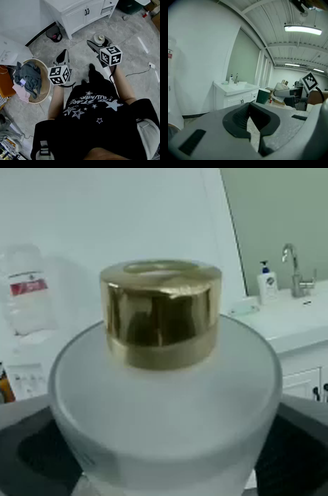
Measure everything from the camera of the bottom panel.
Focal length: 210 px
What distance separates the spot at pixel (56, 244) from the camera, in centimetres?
110.0

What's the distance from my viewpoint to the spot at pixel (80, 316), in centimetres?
119.8

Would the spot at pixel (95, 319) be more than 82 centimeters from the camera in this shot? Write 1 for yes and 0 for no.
1

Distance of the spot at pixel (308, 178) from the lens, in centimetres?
89.5

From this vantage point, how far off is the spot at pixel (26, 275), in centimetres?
95.4

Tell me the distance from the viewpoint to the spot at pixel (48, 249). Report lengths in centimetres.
111.8

